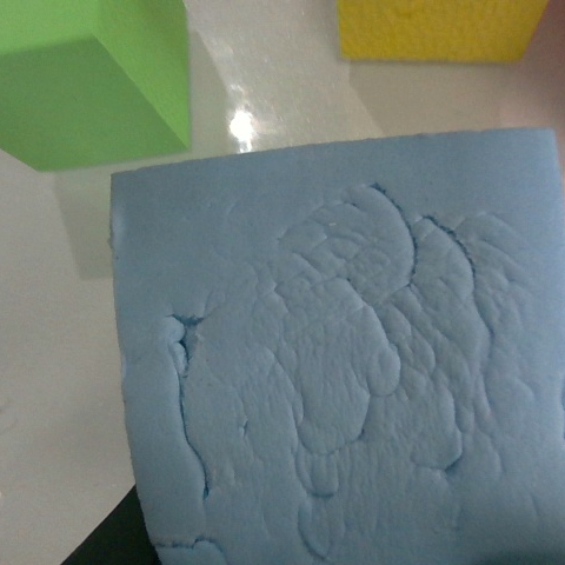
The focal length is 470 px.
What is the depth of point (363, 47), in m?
0.164
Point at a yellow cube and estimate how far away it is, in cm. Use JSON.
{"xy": [417, 30], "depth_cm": 15.1}
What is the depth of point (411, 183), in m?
0.061
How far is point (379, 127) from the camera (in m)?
0.168
